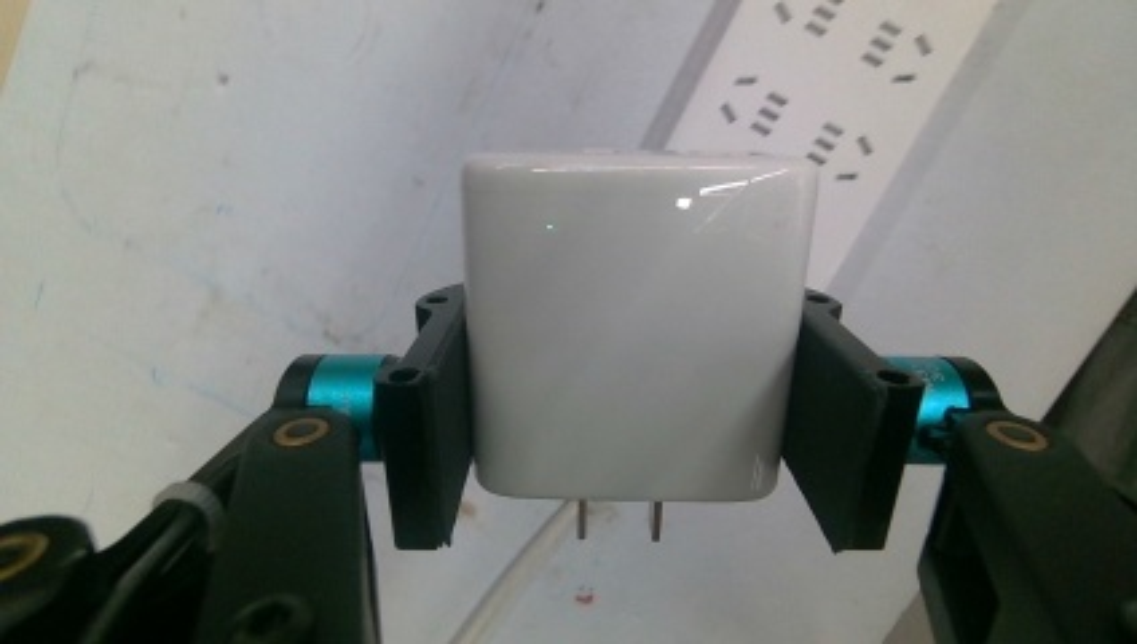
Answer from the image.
the white plug adapter seen at 636,250, width
(Unit: inches) roughly 2.0 inches
Estimate the distance from the camera to the white plug adapter seen at 636,250. (Unit: inches) roughly 3.3 inches
Let me know the depth of the power strip seen at 829,71. (Unit: inches) roughly 8.9 inches
